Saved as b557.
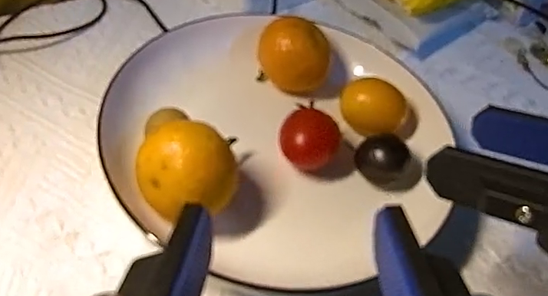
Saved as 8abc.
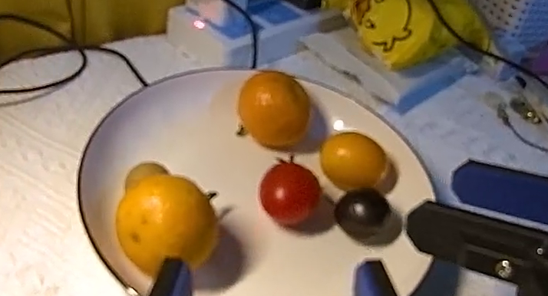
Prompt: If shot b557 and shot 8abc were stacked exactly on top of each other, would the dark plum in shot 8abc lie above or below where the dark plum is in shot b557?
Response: below

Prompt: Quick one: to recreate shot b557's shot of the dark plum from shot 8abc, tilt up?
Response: no

